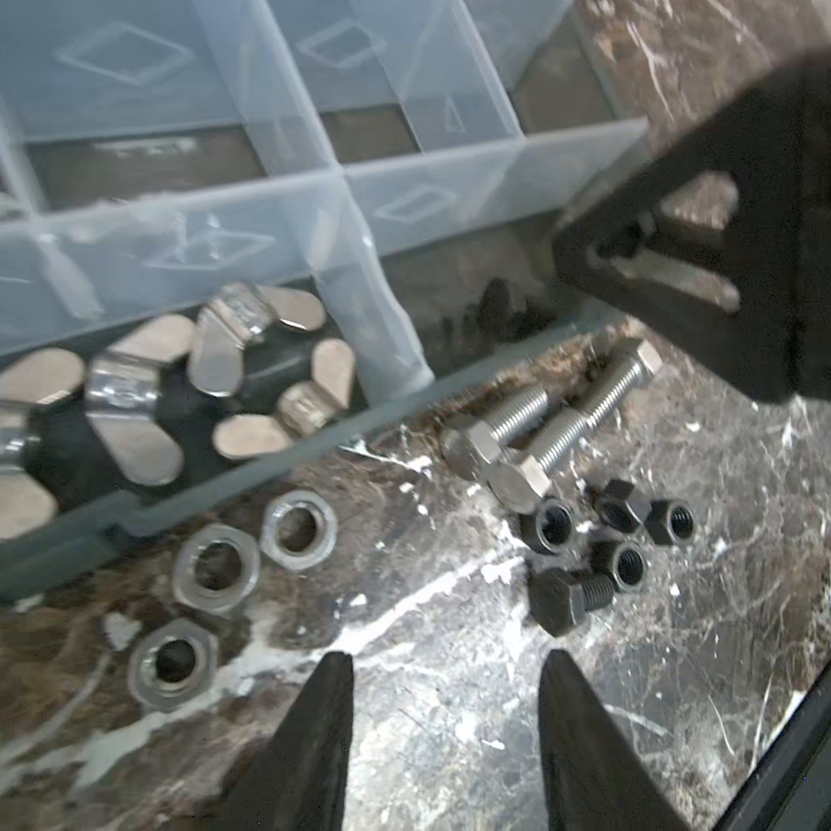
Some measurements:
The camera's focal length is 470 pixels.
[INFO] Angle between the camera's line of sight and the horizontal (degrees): 66
